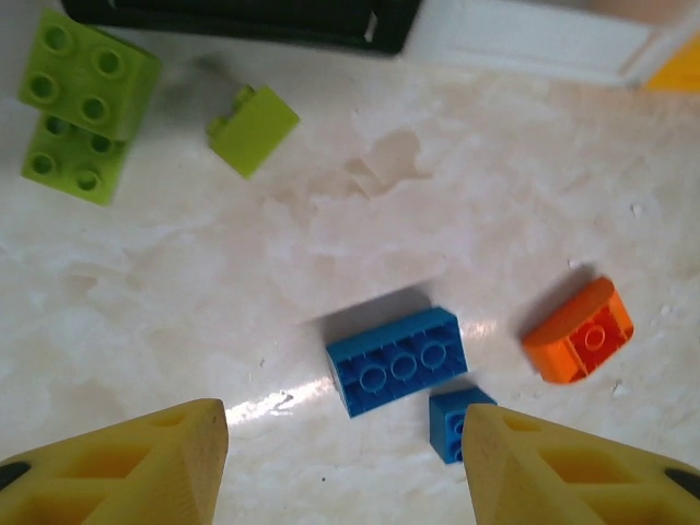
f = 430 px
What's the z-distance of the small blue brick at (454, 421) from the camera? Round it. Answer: 22 cm
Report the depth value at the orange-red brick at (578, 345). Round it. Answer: 24 cm
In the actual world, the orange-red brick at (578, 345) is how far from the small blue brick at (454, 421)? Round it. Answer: 8 cm
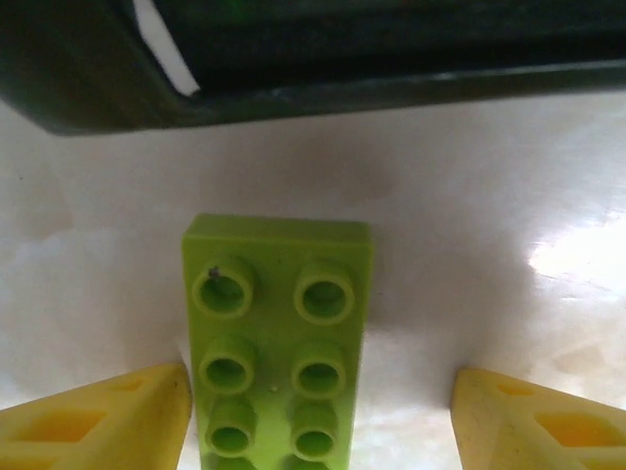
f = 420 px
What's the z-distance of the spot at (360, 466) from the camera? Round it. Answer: 10 cm
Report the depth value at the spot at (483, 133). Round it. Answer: 7 cm
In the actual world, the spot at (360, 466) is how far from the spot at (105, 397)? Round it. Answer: 6 cm
